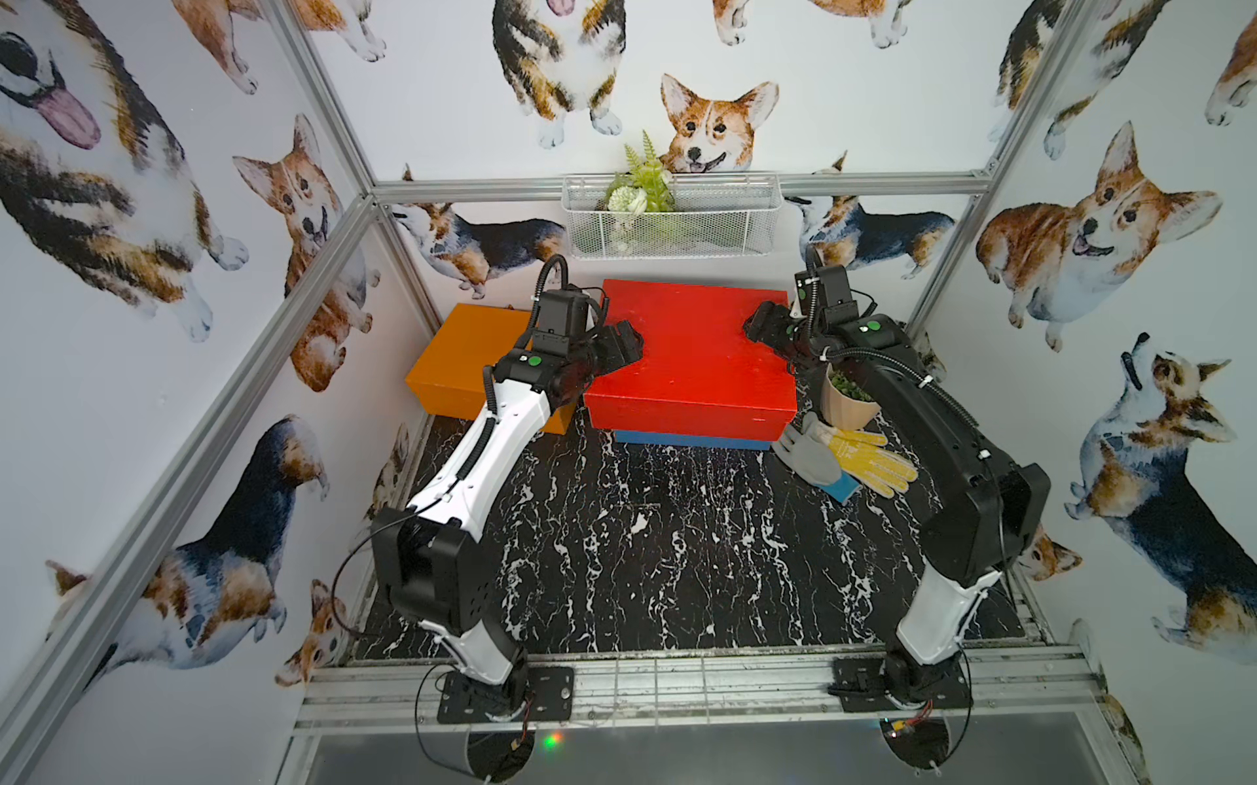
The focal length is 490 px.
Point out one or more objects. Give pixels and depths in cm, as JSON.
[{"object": "yellow work glove", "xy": [856, 453], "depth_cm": 101.9}, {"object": "white wire mesh basket", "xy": [733, 214], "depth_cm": 85.7}, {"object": "blue sponge under gloves", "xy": [845, 487], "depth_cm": 97.4}]
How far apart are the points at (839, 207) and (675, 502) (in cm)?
69.2
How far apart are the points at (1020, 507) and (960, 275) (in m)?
0.754
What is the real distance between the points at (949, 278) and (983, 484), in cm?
78.5
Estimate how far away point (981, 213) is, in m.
0.978
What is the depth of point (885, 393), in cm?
55.3
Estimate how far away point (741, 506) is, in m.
0.956
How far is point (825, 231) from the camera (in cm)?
106.0
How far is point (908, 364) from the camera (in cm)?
56.2
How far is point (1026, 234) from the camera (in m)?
0.897
